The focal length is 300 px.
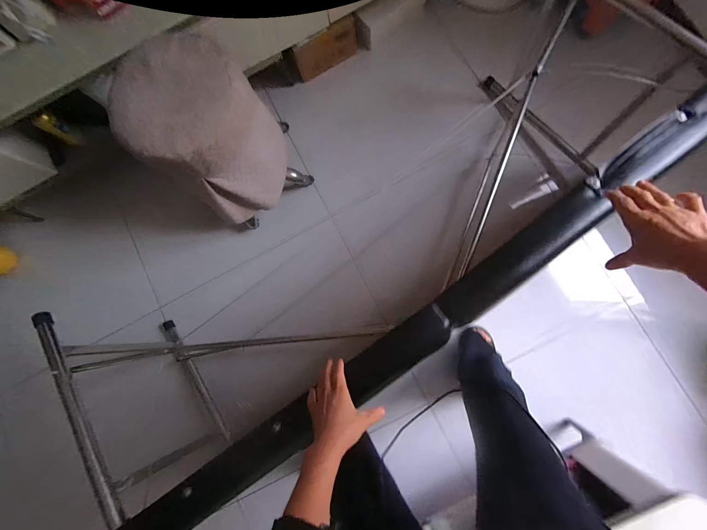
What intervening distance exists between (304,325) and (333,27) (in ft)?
3.937

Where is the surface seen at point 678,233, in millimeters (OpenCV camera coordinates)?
(374, -37, 344)

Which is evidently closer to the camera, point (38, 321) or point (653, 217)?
point (653, 217)

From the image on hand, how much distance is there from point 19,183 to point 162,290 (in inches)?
23.58

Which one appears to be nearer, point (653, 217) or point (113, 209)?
point (653, 217)

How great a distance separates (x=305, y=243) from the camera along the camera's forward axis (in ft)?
4.026

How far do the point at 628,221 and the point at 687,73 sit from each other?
63.6 centimetres

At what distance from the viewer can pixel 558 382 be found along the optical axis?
105.8cm

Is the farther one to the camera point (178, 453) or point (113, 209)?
point (113, 209)

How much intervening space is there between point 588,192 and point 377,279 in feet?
2.481

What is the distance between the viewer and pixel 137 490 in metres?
0.714

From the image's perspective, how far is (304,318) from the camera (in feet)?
4.197

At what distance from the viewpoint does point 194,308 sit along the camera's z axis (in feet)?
4.103

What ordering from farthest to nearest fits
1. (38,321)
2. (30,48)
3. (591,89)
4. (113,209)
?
(113,209) > (591,89) > (30,48) > (38,321)

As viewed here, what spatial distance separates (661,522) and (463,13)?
5.617 feet

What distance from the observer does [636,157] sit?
55.3 cm

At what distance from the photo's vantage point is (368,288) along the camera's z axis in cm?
119.5

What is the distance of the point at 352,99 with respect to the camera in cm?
136.5

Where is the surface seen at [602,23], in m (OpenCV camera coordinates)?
(0.926, -0.899, 1.115)

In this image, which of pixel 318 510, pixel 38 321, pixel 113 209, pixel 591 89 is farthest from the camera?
pixel 113 209

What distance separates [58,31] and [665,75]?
1685 millimetres

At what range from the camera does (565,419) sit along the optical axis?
1.026m

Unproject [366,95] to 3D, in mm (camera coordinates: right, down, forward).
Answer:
(60, -777, 1375)
